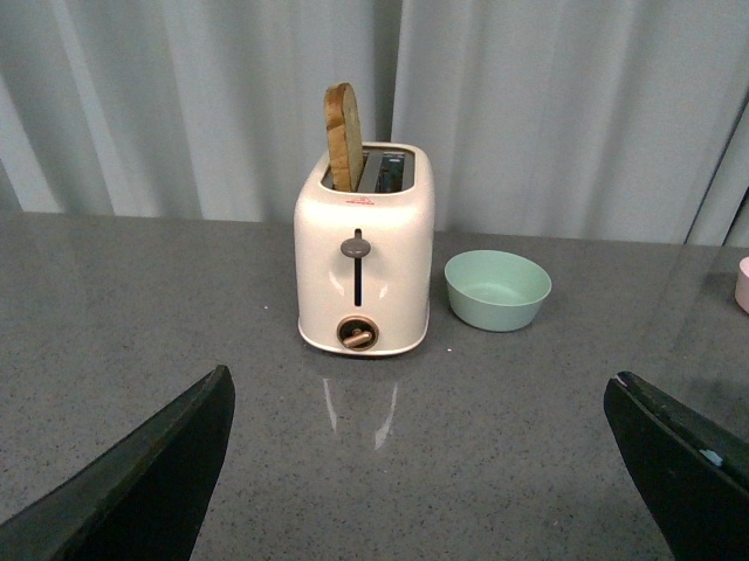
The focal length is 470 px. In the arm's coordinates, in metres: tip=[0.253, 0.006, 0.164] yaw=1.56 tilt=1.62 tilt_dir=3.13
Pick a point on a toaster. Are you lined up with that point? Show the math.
Toaster: pixel (363, 242)
Where the gripper would land if lowered vertically: below the image
Offset right in the image ≈ -0.014 m
Offset up in the image ≈ 0.274 m
Image right, in the arm's axes = (cos(yaw), sin(yaw)) = (cos(1.56), sin(1.56)) = (0.011, 1.000)
Image up, in the arm's axes = (-sin(yaw), cos(yaw)) = (-1.000, 0.011)
Move = offset right × image right + offset up × image up = -0.014 × (0.011, 1.000) + 0.274 × (-1.000, 0.011) = (-0.274, -0.011) m
Goal = tip + move = (0.253, 0.006) + (-0.274, -0.011) = (-0.021, -0.005) m
Distance to move = √((-0.274)² + (-0.011)²) = 0.274 m
Lined up (within 0.02 m)? 0.274 ≥ 0.02, so no
